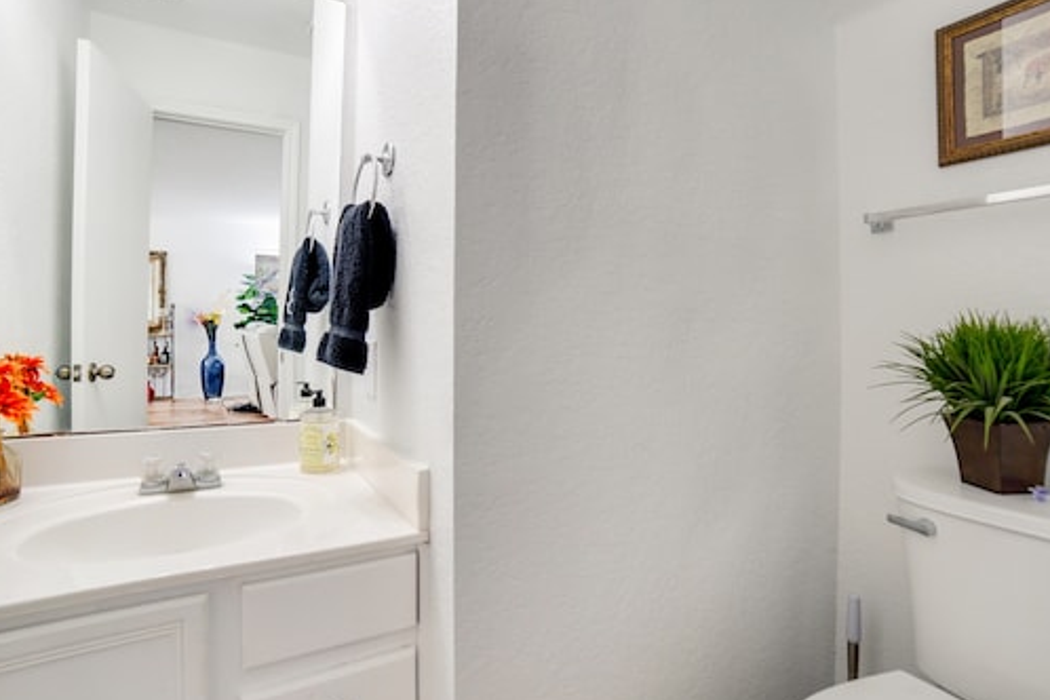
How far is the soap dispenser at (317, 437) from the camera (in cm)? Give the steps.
Endpoints: (317, 390), (321, 473)
Physical size ~ 20.0 cm
Size in the image = sqrt((321 - 317)**2 + (473 - 390)**2) = 83 px
Focal length ~ 540 px
Depth = focal length * physical size / size in the image = 540 * 20.0 / 83 = 130.1 cm
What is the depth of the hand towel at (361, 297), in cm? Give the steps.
Endpoints: (374, 201), (347, 371)
Physical size ~ 34.0 cm
Size in the image = sqrt((374 - 347)**2 + (371 - 201)**2) = 172 px
Depth = focal length * physical size / size in the image = 540 * 34.0 / 172 = 106.7 cm
